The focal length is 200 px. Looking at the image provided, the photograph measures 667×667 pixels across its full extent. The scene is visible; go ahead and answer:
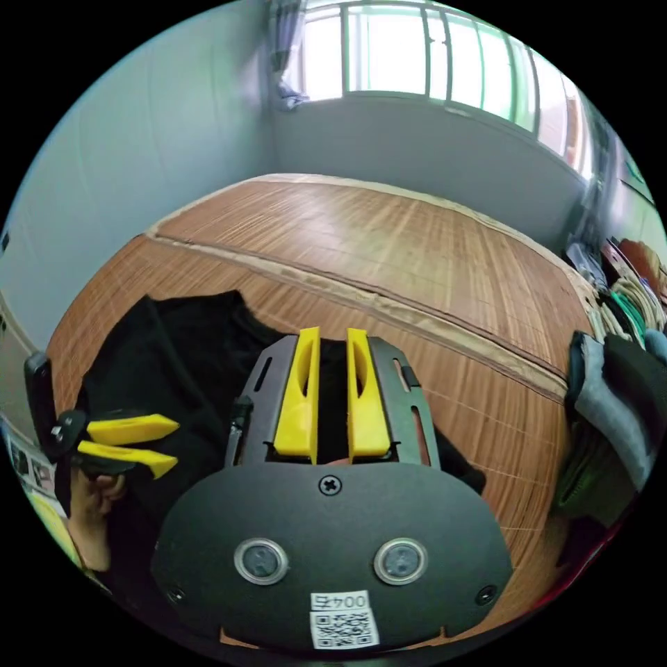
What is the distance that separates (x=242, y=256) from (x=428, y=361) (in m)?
0.445

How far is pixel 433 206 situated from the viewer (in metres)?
0.635

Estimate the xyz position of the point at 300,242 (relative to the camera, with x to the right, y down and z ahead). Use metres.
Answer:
(-0.074, -0.232, 0.431)

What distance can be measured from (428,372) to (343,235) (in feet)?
1.247

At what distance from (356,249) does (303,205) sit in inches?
14.41

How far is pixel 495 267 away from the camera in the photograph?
0.399 metres

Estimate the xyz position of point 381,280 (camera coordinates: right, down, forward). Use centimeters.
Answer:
(9.4, -11.0, 34.6)

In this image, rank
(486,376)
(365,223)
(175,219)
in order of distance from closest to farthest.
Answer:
(486,376) < (365,223) < (175,219)

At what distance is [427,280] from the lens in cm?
34.9

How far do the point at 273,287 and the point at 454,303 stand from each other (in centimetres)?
33.7

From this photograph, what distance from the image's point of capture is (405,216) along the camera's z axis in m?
0.544

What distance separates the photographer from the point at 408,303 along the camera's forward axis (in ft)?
1.030

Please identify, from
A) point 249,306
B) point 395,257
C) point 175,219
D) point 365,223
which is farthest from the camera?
point 175,219

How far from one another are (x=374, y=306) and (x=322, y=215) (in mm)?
404

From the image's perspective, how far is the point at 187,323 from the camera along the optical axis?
28.5 cm

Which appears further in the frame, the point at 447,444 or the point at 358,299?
the point at 358,299

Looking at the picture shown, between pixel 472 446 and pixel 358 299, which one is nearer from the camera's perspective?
pixel 472 446

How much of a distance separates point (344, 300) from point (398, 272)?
139mm

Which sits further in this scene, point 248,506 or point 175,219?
point 175,219

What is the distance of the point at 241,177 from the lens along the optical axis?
1471mm

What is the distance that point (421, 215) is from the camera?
56.3 cm

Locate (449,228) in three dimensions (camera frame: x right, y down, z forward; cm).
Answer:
(39.4, -36.9, 51.4)

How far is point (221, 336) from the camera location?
273 millimetres
